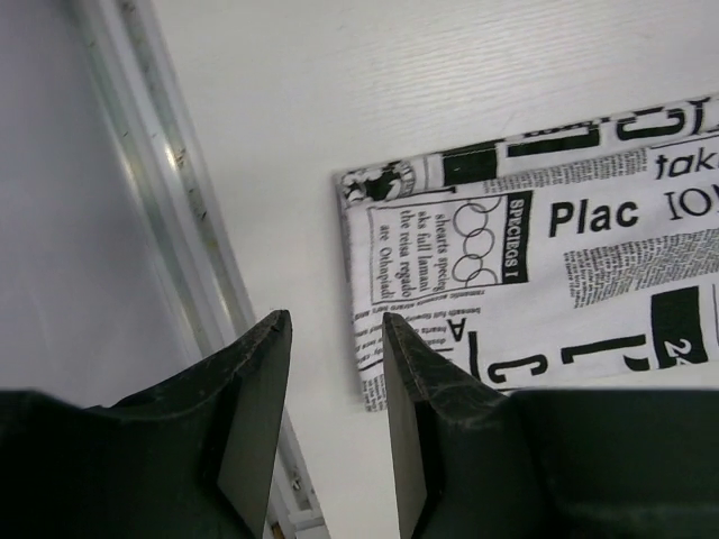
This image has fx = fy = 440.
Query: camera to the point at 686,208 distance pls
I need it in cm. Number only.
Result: 25.8
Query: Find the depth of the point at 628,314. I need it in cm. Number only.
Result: 27.5
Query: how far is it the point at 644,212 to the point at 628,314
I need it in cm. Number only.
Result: 6.4
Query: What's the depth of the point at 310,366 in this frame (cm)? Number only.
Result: 28.4
